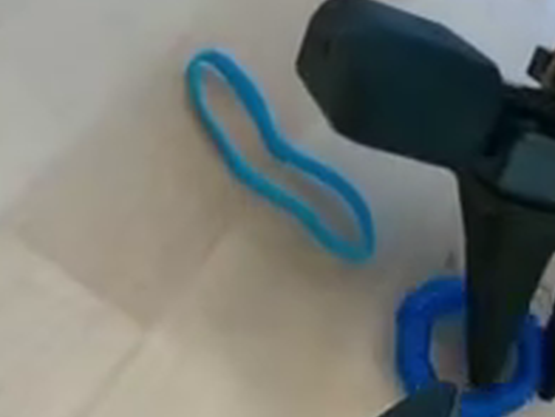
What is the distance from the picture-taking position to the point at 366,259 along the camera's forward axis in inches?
11.66

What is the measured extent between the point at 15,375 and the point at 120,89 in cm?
9.0

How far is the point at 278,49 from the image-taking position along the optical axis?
0.320 metres

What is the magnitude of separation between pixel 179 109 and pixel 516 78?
0.149 m

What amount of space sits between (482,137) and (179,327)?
0.315 feet

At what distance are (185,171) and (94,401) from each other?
0.241ft

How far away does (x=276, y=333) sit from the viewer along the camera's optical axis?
27.1cm

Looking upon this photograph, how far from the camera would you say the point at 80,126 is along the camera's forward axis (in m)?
0.275

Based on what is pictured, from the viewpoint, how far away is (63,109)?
10.84 inches

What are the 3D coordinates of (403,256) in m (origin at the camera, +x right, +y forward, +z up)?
(0.042, 0.304, -0.016)

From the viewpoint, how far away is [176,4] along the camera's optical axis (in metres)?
0.308

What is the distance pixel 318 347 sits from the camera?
0.275m

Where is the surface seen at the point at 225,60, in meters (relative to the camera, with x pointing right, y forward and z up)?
(-0.014, 0.303, 0.046)

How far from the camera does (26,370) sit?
239mm

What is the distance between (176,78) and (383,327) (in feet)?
0.322

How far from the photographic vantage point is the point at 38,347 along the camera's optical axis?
24.3 cm

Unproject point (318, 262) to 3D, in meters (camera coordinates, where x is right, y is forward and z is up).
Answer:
(0.014, 0.288, -0.017)
